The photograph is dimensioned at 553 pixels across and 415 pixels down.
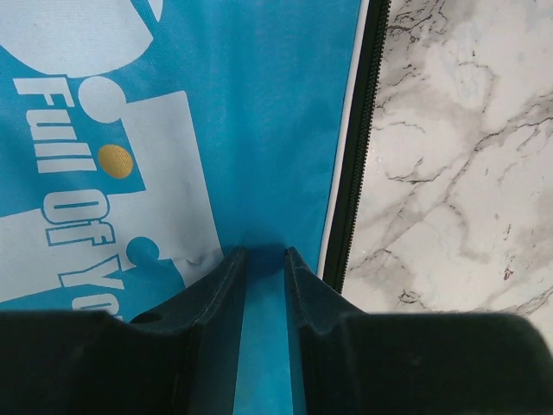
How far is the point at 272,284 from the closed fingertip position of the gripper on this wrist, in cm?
1.8

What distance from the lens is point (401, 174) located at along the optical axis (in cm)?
16.5

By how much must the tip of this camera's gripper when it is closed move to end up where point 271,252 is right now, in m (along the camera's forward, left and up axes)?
(0.004, -0.003, 0.000)

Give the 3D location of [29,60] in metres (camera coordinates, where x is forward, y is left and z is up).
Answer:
(0.105, 0.078, 0.047)

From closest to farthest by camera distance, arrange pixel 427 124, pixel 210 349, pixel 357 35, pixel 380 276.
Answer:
pixel 210 349
pixel 357 35
pixel 427 124
pixel 380 276

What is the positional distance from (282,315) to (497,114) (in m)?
0.146

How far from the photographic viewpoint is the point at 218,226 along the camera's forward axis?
0.462 feet

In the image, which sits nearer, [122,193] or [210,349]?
[210,349]

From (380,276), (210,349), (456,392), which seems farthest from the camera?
(380,276)

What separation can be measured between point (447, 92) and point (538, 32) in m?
0.053

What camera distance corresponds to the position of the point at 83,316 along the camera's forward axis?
0.034 metres

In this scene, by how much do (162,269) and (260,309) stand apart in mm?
50

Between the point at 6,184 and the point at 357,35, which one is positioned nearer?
the point at 6,184

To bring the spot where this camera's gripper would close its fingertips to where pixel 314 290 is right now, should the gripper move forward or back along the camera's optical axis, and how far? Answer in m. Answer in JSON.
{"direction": "back", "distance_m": 0.054}

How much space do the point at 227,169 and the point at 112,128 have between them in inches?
1.70

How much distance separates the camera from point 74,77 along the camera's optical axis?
4.30 inches

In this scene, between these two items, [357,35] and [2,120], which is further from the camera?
[357,35]

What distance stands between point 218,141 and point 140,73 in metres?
0.035

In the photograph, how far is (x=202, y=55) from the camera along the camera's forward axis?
0.389 ft

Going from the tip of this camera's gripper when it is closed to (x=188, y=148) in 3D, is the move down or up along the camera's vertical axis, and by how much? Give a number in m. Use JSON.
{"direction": "up", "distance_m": 0.043}

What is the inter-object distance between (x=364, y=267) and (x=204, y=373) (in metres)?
0.124

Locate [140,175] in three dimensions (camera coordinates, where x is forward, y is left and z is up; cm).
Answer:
(12.5, 5.1, 1.3)

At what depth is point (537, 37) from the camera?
0.159 metres

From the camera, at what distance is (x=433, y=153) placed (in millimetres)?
166

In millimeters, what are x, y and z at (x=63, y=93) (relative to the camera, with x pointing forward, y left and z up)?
(110, 71, 39)

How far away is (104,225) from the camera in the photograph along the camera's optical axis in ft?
0.414

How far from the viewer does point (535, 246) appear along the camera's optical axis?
204mm
